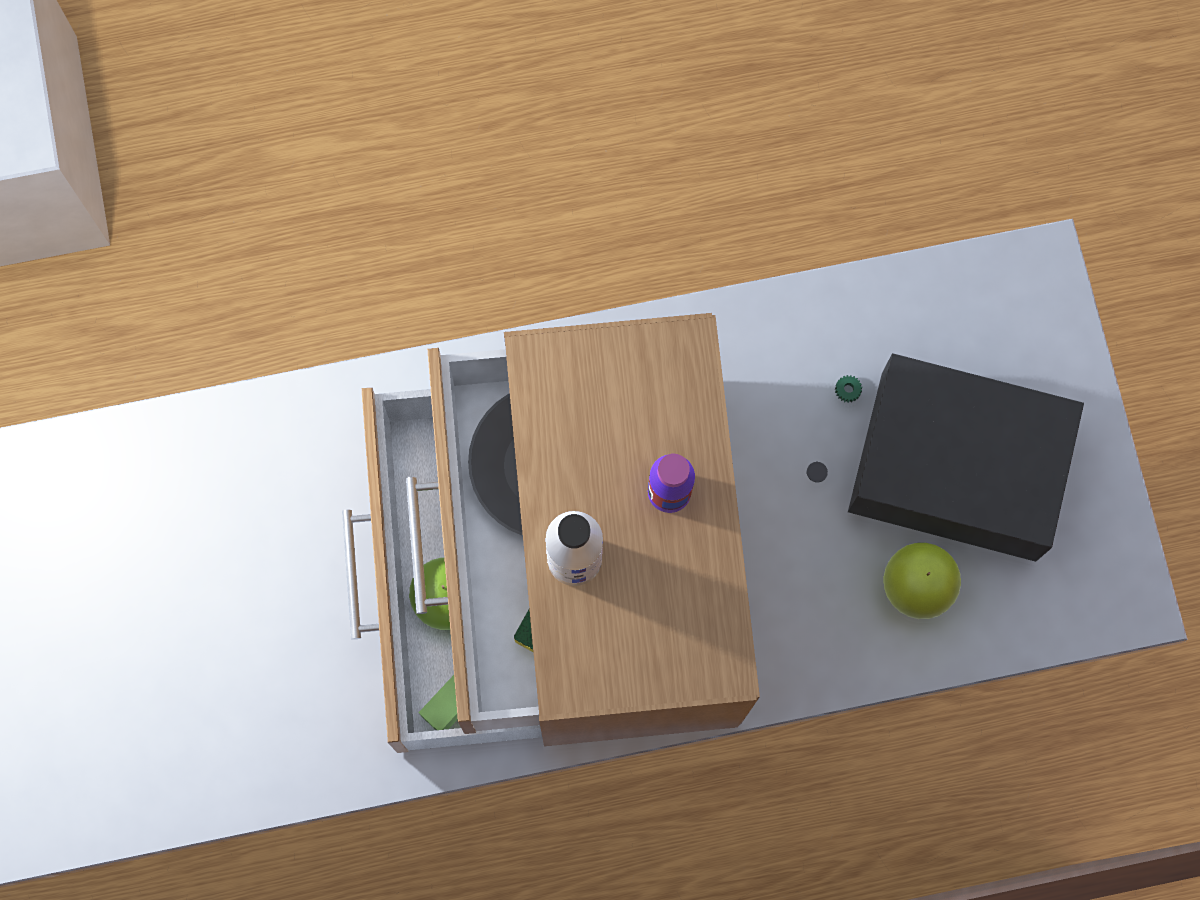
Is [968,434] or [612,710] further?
[968,434]

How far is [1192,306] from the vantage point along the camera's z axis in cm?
330.0

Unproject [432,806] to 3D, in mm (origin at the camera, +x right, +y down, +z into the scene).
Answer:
(-247, 527, 3111)

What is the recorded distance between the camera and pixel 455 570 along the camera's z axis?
2.084 metres

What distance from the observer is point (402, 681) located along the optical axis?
7.237 ft

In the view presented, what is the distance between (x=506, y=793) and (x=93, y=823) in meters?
0.946

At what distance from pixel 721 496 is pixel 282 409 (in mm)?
564

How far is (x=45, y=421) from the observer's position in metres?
2.372

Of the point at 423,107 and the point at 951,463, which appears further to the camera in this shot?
the point at 423,107

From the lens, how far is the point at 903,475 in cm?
227.9

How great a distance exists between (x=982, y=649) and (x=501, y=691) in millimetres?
545

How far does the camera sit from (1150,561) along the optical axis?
7.694 feet

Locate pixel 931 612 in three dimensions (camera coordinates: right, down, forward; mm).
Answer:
(358, 175, 2274)

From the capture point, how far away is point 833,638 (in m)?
2.322

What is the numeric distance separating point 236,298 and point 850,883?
4.250ft

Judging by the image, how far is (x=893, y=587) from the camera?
227.7 centimetres

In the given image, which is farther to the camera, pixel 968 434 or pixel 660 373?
pixel 968 434
